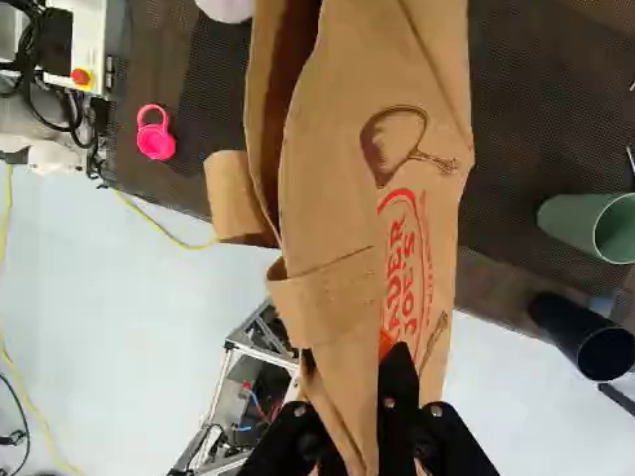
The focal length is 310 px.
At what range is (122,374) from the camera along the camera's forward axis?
1.512 meters

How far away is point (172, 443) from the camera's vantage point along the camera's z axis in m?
1.542

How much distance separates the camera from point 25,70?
2.436 ft

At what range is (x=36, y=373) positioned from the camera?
1587mm

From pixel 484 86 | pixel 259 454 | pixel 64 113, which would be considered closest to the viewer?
pixel 259 454

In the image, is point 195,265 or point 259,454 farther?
point 195,265

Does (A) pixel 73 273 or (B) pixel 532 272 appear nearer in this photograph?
(B) pixel 532 272

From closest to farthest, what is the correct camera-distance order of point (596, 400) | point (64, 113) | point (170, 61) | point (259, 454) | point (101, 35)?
point (259, 454) → point (170, 61) → point (101, 35) → point (64, 113) → point (596, 400)

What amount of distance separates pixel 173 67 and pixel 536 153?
0.611 m

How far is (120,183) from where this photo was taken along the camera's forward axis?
632 millimetres

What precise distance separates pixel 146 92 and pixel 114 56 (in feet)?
0.793

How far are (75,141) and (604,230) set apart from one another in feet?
3.595

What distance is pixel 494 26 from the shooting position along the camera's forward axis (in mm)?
474

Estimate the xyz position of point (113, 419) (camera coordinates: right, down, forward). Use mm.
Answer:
(-995, 896, 1569)

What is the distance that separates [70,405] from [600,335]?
2135 mm

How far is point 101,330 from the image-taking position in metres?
1.484

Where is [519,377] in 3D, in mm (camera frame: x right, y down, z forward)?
(886, 610, 1181)

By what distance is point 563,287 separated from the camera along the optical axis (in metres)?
0.512

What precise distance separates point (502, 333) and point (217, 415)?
110.1 cm

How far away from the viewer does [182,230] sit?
1.339m

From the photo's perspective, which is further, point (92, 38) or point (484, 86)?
point (92, 38)

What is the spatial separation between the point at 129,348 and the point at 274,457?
166.1 cm

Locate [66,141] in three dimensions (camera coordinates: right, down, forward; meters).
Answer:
(-0.574, -0.216, 0.841)
